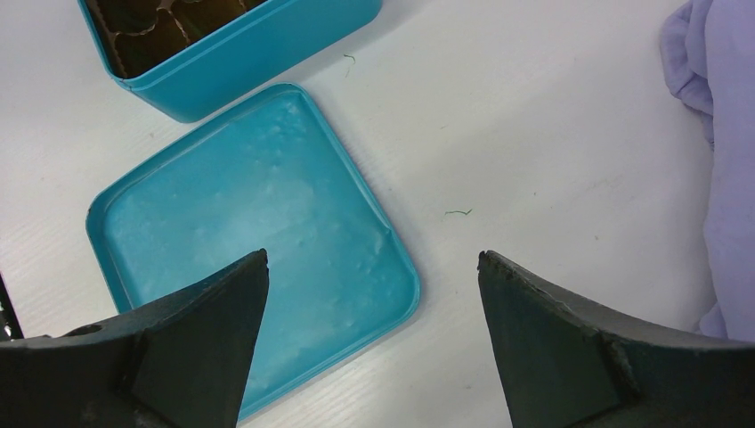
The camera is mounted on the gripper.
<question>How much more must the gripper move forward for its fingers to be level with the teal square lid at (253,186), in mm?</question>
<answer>103 millimetres.</answer>
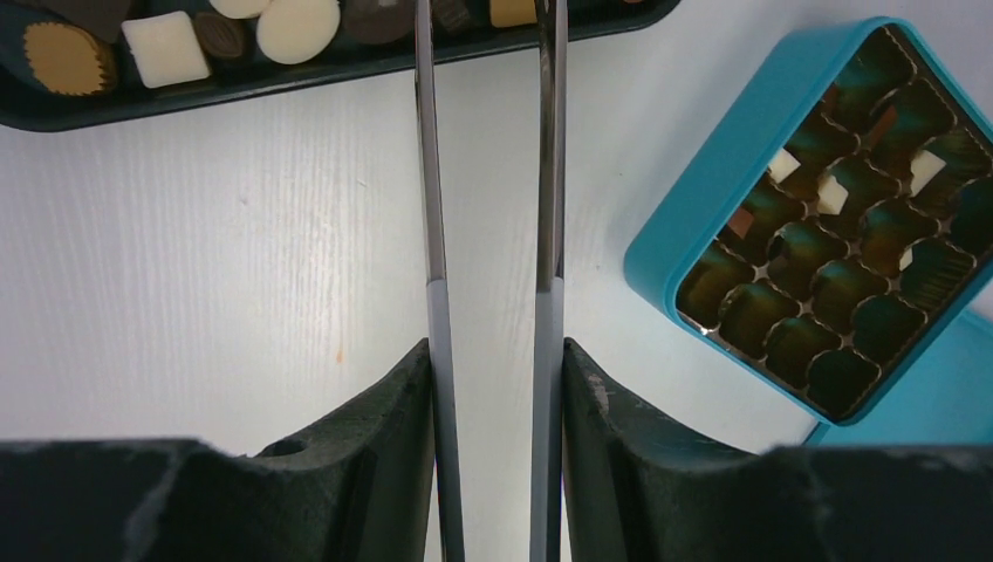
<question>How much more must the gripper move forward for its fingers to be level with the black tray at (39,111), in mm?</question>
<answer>117 millimetres.</answer>
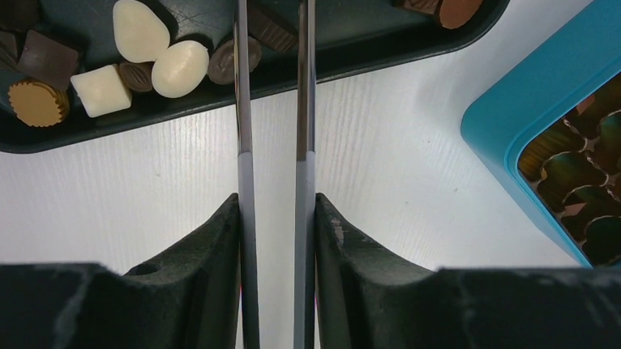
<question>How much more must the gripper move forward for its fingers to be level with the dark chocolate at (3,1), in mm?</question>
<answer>100 millimetres.</answer>
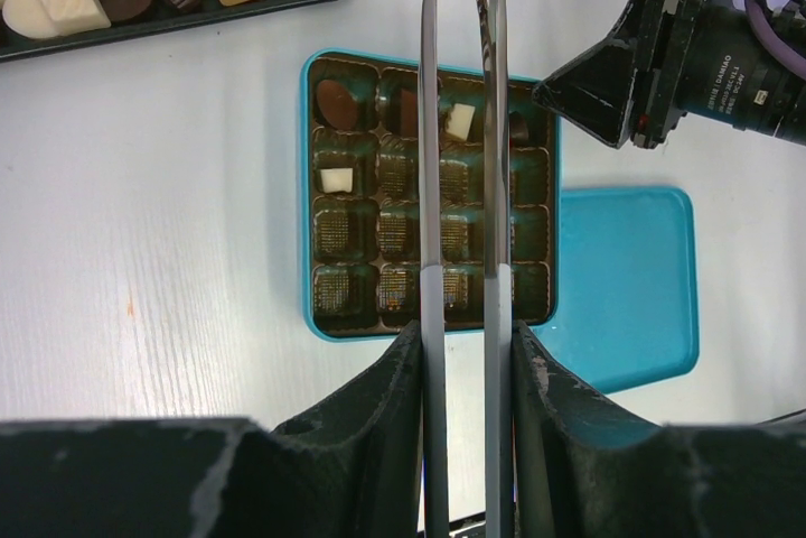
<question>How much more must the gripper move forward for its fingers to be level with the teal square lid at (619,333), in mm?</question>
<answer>162 millimetres.</answer>
